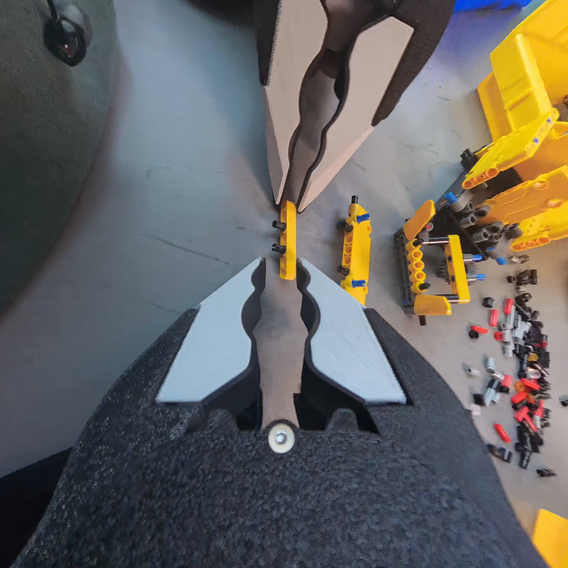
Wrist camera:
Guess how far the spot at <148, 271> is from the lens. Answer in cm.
13.7 cm or so.
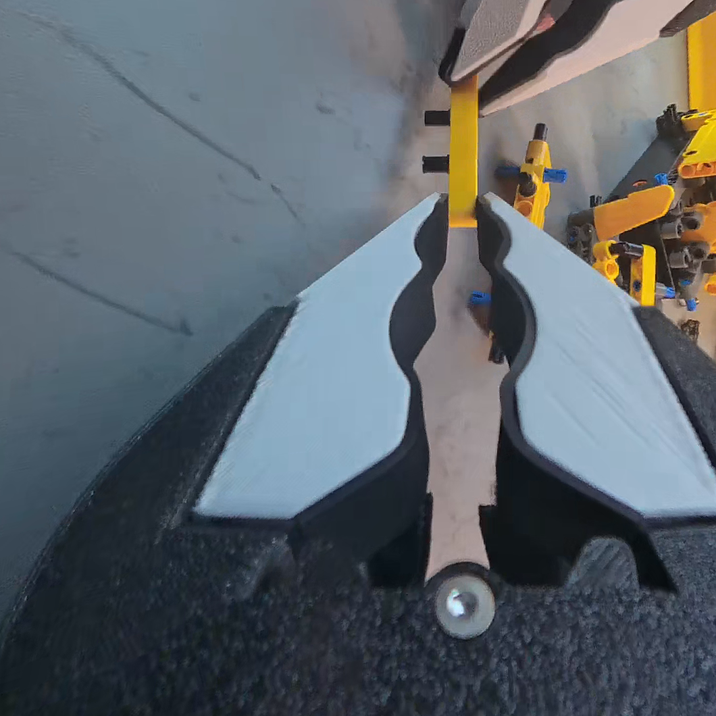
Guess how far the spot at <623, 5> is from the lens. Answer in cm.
13.1 cm or so.
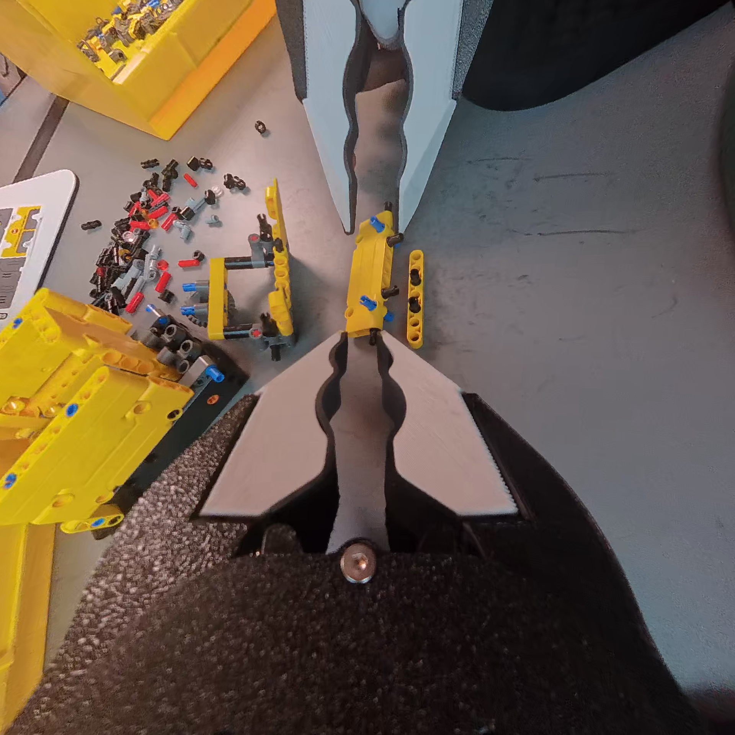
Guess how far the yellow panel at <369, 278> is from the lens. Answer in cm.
16.8 cm or so.
